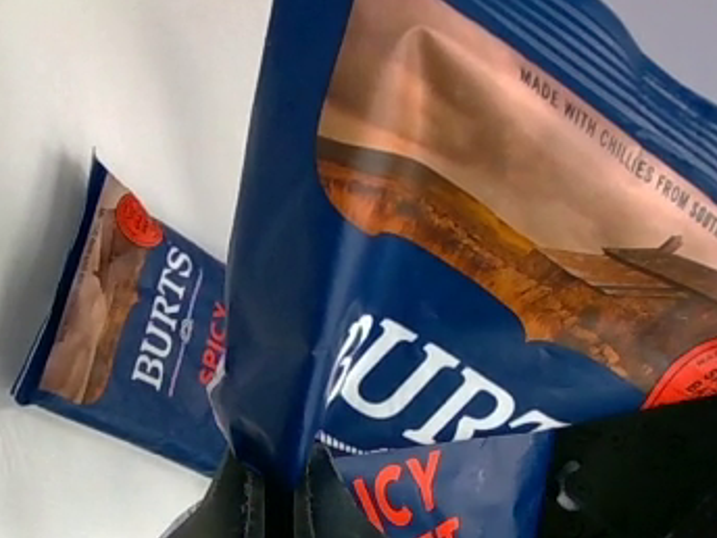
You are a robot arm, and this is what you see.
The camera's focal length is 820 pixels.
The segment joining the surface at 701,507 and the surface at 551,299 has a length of 12 cm.
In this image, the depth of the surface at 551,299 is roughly 12 cm.
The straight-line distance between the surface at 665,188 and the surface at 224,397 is 7 cm.
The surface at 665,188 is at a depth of 11 cm.
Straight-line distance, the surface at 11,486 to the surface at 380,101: 32 cm.
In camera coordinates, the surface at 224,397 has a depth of 11 cm.
